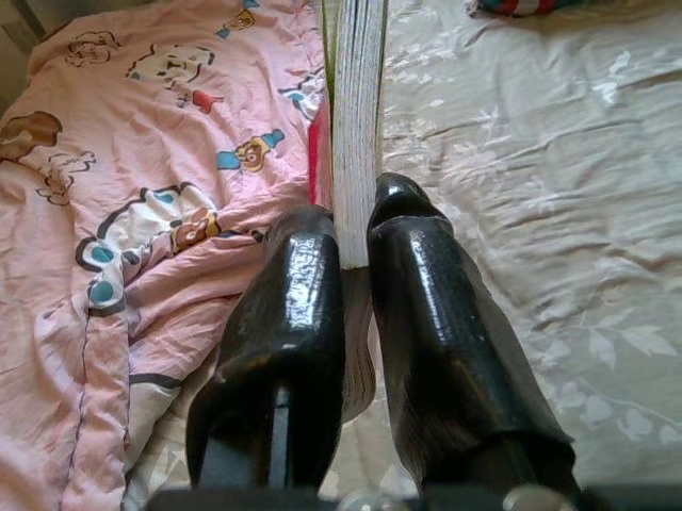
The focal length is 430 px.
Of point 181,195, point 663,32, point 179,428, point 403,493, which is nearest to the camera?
point 403,493

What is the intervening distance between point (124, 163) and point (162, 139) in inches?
2.86

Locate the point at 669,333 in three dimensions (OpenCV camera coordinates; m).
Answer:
(0.314, 0.077, 0.398)

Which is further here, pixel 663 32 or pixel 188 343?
pixel 663 32

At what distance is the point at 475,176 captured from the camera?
580mm

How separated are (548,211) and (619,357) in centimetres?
19.6

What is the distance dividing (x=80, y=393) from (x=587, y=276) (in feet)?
1.701

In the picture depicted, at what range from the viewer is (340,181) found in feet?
0.248

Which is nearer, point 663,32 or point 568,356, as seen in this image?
point 568,356

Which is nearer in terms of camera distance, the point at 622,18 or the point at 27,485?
the point at 27,485

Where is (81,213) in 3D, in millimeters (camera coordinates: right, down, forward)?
(-358, -54, 595)

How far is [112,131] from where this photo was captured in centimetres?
75.6

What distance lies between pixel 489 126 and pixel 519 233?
221 millimetres

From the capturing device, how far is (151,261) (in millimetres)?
499

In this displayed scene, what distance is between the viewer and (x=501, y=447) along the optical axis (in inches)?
2.56

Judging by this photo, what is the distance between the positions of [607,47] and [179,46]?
33.53 inches

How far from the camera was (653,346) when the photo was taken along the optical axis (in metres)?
0.392

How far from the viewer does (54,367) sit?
0.400m

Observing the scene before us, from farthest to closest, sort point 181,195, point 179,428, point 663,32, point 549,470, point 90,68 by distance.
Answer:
point 90,68 > point 663,32 > point 181,195 > point 179,428 > point 549,470

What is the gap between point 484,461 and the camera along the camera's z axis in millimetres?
66

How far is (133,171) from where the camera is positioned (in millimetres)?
662

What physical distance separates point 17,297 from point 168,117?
0.384 m

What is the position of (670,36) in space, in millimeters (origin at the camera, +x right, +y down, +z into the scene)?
(559, -361, 708)
